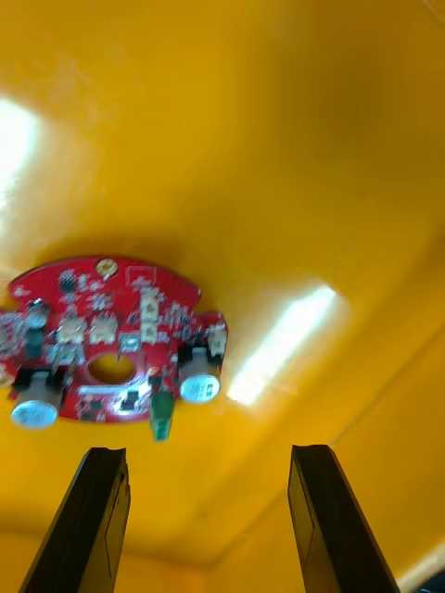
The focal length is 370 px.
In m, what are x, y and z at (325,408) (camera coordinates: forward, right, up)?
(0.189, 0.059, -0.063)

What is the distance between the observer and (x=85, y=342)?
0.451 ft

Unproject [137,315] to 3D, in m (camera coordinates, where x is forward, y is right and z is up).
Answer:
(0.135, -0.028, -0.010)

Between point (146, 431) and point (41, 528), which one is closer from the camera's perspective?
point (146, 431)

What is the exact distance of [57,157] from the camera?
4.66 inches

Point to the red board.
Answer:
(112,339)

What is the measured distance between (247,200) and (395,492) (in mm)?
150

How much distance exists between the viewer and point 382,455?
0.179 m

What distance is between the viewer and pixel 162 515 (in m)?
0.211

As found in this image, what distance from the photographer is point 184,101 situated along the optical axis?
11.6 centimetres

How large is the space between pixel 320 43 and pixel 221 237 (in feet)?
0.232

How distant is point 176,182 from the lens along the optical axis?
128mm

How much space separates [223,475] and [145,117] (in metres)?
0.184

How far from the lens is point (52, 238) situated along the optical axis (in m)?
0.130

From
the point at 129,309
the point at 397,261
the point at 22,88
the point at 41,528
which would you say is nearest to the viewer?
the point at 22,88

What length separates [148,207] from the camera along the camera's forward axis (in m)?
0.130

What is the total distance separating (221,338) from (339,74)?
0.331 ft

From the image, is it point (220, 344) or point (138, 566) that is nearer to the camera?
point (220, 344)
